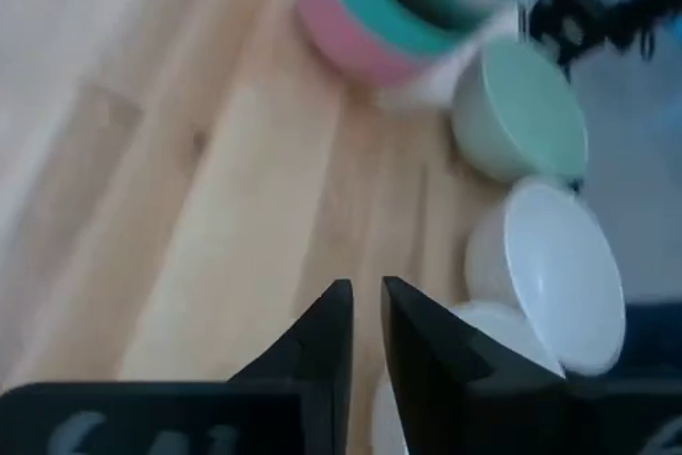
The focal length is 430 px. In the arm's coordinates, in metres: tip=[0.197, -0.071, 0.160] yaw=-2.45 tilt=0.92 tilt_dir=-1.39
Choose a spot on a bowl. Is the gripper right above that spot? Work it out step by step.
Bowl: pixel (540, 261)
Going straight down, the gripper lands at: (182, 358)
Gap right in the image ≈ 0.300 m
Gap up in the image ≈ 0.098 m
Image right, in the arm's axes = (cos(yaw), sin(yaw)) = (cos(-2.45), sin(-2.45)) = (-0.770, -0.638)
Image up, in the arm's axes = (-sin(yaw), cos(yaw)) = (0.638, -0.770)
Move = gap right × image right + gap up × image up = 0.300 × (-0.770, -0.638) + 0.098 × (0.638, -0.770) = (-0.168, -0.267) m
New position = tip + move = (0.197, -0.071) + (-0.168, -0.267) = (0.029, -0.338) m
Length of the move = √((-0.168)² + (-0.267)²) = 0.315 m
Lined up (within 0.02 m)? 0.315 ≥ 0.02, so no
